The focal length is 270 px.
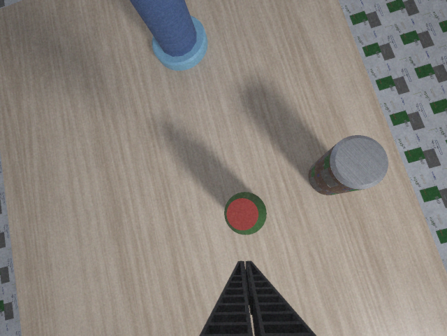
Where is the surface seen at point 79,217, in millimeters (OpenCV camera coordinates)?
(-232, 80, 431)

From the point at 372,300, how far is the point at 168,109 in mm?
402

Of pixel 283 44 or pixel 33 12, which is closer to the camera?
pixel 283 44

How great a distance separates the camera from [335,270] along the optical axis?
366 mm

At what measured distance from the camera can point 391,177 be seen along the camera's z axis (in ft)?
1.225

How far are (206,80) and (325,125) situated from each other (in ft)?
0.651

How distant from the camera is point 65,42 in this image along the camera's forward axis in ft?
1.588

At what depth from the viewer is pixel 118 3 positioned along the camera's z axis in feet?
1.575

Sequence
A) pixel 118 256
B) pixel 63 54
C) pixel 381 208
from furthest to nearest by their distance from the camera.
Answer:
1. pixel 63 54
2. pixel 118 256
3. pixel 381 208

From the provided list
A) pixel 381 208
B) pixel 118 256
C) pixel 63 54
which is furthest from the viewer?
pixel 63 54

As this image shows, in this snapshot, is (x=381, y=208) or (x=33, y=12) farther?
(x=33, y=12)

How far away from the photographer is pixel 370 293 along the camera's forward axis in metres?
0.356

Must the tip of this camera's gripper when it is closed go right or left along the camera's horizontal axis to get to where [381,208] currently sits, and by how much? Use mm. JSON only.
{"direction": "right", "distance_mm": 204}

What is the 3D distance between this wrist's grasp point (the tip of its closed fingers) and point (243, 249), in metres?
0.224

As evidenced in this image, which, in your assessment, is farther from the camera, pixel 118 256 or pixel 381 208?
pixel 118 256

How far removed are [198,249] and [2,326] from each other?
1.647 meters

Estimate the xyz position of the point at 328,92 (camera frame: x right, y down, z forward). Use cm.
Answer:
(15.8, -11.4, 40.3)

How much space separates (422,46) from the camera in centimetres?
129.4

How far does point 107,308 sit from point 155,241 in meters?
0.122

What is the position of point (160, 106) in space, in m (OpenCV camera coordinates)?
(-0.102, -0.100, 0.439)

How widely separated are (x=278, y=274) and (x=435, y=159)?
1230 millimetres

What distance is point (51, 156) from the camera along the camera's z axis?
0.454 meters

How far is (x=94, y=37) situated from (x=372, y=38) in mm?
1358

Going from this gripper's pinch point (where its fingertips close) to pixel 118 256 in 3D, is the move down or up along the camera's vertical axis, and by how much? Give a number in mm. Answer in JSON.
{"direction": "down", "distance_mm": 72}

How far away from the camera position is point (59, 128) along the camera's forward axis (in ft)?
1.509

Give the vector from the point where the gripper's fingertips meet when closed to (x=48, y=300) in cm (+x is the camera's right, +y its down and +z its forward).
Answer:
(-28.7, 14.2, 24.8)

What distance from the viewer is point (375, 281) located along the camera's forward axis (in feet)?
1.173
